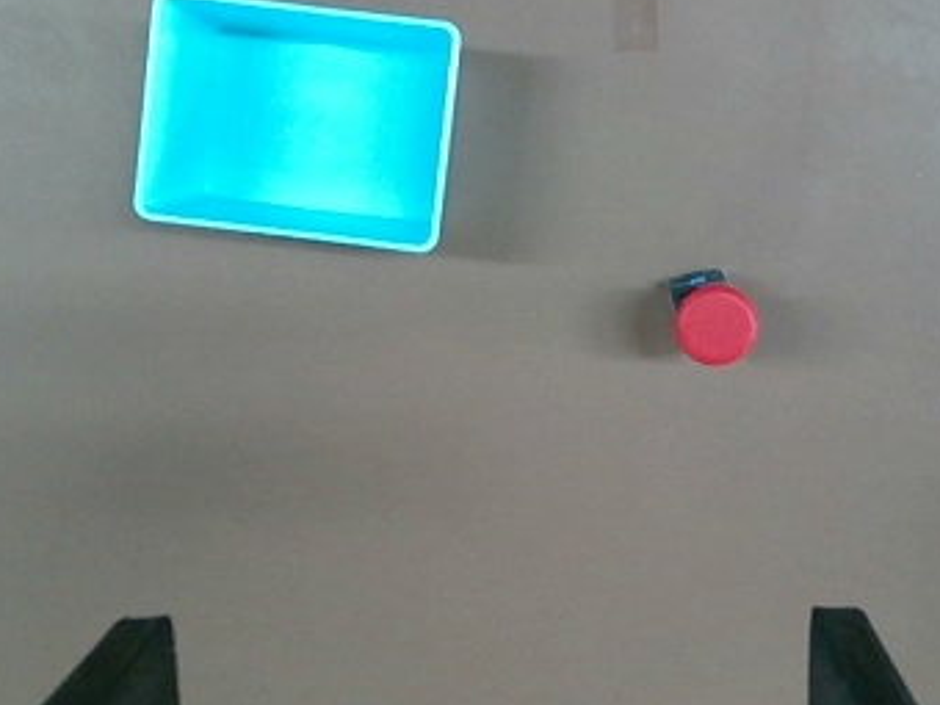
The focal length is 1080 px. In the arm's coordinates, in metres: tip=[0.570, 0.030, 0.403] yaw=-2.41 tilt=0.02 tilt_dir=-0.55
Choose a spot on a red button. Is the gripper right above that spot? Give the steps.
Red button: at (714, 319)
Going straight down, the gripper lands at: (553, 292)
Offset right in the picture ≈ 0.077 m
Offset up in the picture ≈ -0.005 m
Picture right, in the arm's axes = (cos(yaw), sin(yaw)) = (cos(-2.41), sin(-2.41)) = (-0.744, -0.668)
Picture up, in the arm's axes = (-sin(yaw), cos(yaw)) = (0.668, -0.744)
Move = offset right · picture right + offset up · picture up = 0.077 · (-0.744, -0.668) + (-0.005) · (0.668, -0.744) = (-0.061, -0.048) m
Goal = tip + move = (0.570, 0.030) + (-0.061, -0.048) = (0.509, -0.018) m
Distance to move = √((-0.061)² + (-0.048)²) = 0.078 m
Lined up (within 0.02 m)? 0.078 ≥ 0.02, so no
